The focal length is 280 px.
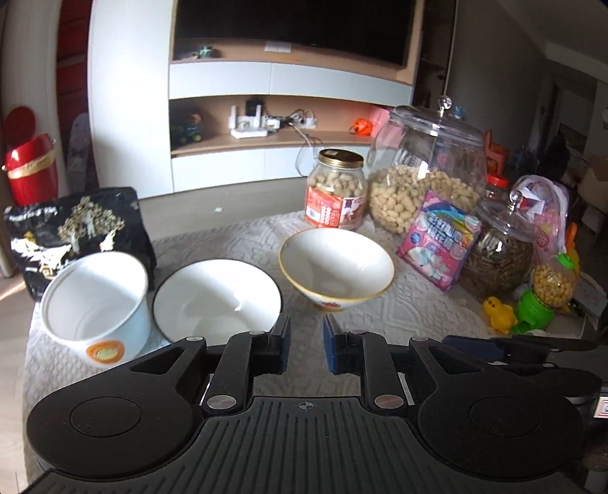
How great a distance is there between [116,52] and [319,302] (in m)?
1.554

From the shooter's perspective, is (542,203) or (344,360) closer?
(344,360)

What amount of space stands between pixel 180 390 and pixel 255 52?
187.8 centimetres

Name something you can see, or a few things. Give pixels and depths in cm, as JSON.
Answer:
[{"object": "small peanut jar", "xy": [336, 190], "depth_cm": 51.7}, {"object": "table", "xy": [235, 236], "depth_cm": 51.5}, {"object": "gold-rimmed white bowl", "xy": [336, 264], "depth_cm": 43.4}, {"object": "yellow toy duck", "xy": [497, 314], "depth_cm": 37.0}, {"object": "pink marshmallow packet", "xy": [437, 243], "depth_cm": 45.7}, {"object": "black snack bag", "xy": [75, 232], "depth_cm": 28.1}]

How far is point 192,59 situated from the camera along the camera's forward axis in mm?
1174

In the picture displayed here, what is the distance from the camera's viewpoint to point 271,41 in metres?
1.423

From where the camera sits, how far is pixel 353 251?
0.426 meters

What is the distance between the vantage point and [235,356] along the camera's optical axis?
0.083 m

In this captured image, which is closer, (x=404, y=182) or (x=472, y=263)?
(x=472, y=263)

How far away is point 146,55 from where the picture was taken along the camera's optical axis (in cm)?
102.0

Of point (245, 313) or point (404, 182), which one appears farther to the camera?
point (404, 182)

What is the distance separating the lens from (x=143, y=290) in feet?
0.875

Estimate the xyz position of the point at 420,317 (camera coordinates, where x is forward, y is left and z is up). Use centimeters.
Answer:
(39.1, -17.2, -9.9)

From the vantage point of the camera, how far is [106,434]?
0.131ft

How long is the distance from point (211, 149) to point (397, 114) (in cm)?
130.0

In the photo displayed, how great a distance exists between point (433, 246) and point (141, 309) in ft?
1.477

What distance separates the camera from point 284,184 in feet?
5.884

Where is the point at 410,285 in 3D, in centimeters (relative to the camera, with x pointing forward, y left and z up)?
(44.4, -17.3, -5.8)
